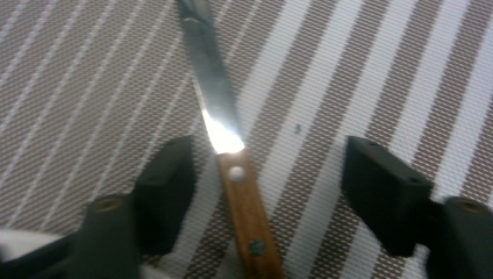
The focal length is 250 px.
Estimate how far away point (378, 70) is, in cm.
11.4
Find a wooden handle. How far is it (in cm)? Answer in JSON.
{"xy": [257, 251], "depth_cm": 7.9}
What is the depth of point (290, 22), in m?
0.119
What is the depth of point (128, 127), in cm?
11.1
